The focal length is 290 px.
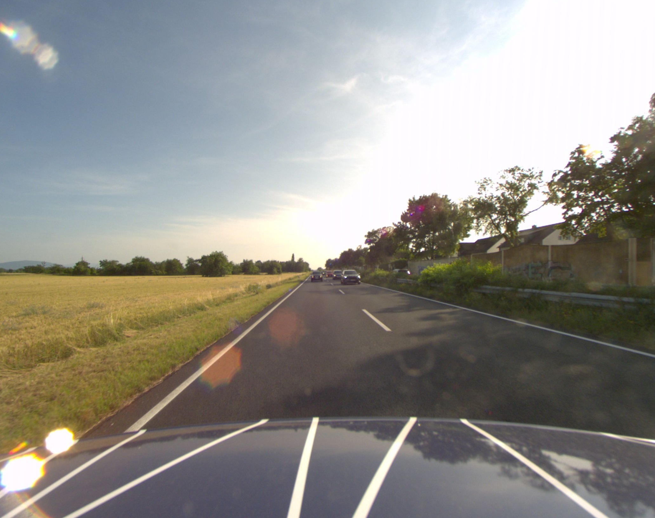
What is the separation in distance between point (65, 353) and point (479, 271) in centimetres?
1489

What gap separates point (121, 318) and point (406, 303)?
1275 cm

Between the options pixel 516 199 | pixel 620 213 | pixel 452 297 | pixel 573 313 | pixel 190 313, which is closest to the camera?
pixel 573 313

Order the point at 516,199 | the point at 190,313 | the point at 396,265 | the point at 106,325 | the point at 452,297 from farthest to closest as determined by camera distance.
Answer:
the point at 396,265
the point at 516,199
the point at 190,313
the point at 452,297
the point at 106,325

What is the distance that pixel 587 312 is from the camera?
763 centimetres

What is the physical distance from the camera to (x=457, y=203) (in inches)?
2184

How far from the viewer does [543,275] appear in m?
25.2

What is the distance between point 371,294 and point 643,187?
19.7m

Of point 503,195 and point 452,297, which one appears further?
point 503,195

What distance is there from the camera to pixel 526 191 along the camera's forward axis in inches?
1444

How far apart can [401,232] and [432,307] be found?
51.0 meters

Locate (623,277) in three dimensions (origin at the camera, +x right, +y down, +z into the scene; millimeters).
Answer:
(18605, 1185, 18909)

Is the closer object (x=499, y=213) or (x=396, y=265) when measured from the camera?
(x=499, y=213)

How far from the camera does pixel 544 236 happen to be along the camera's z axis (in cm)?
5356

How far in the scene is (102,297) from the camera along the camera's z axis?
23.2 m

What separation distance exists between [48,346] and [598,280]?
29299 mm

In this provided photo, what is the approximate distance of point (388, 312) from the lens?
1107 centimetres

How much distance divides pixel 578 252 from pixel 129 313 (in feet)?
97.2

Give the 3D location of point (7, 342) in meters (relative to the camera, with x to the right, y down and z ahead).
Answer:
(-9.41, 2.46, 7.96)

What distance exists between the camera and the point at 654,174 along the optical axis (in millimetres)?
19336

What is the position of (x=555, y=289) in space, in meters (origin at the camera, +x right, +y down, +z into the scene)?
(6.90, 0.93, 9.00)

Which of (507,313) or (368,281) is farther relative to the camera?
(368,281)

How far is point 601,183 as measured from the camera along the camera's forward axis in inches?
872
